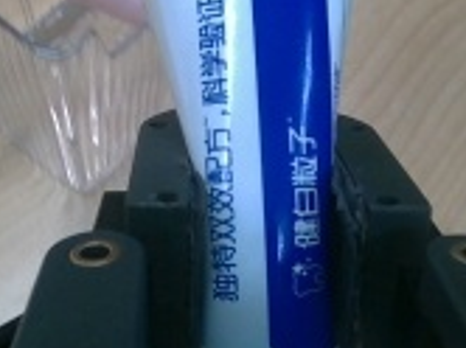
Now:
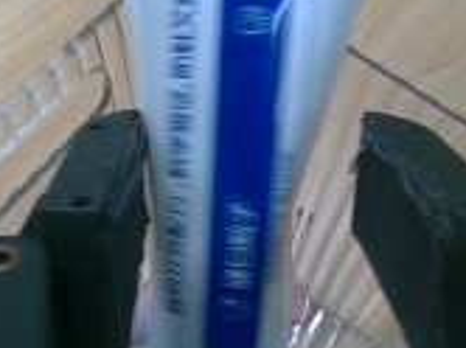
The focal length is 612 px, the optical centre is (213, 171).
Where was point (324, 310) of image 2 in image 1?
hidden
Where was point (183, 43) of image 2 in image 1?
moved
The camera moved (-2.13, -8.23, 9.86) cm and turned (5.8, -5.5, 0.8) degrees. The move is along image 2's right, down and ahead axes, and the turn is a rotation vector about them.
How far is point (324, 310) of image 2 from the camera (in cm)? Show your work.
Same point in image 1: hidden, so can't triangulate
Depth ≈ 20.7 cm
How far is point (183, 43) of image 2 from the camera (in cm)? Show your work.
Same point in image 1: it moved, so can't triangulate
Depth ≈ 8.9 cm
